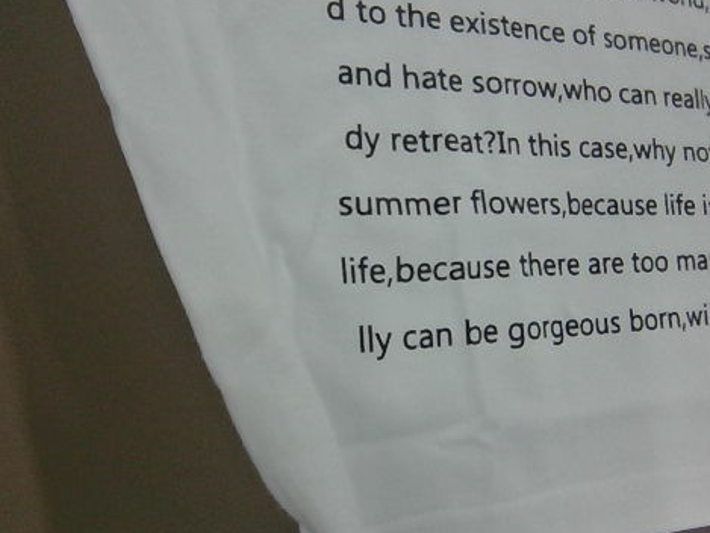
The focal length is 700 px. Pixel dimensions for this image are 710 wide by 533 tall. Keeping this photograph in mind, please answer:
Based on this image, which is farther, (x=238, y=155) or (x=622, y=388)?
(x=622, y=388)

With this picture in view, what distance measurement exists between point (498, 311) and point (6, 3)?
0.596 feet

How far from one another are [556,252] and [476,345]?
1.90 inches

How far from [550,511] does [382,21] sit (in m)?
0.177

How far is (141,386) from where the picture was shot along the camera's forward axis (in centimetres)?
19.9

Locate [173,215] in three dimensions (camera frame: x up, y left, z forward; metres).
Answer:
(0.014, 0.050, 0.193)

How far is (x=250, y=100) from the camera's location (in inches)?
8.57

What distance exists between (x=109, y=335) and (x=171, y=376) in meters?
0.021

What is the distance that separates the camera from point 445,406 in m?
0.236

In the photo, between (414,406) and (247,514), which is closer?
(247,514)

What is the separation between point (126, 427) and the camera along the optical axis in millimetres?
197

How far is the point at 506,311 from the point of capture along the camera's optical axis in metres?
0.248

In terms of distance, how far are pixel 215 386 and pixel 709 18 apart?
0.842 ft

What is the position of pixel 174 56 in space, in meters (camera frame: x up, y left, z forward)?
(0.063, 0.054, 0.207)

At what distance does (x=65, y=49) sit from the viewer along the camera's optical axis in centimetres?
19.9

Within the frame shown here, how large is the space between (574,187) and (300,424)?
0.143 metres

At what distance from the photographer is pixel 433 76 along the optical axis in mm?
245

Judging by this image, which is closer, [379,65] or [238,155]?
[238,155]

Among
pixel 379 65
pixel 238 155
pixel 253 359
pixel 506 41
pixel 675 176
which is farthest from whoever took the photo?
pixel 675 176

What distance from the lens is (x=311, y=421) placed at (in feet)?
0.618

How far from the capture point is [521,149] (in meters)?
0.257

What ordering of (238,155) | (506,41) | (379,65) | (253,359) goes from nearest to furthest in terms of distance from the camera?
1. (253,359)
2. (238,155)
3. (379,65)
4. (506,41)

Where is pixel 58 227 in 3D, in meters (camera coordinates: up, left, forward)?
(0.011, 0.084, 0.194)
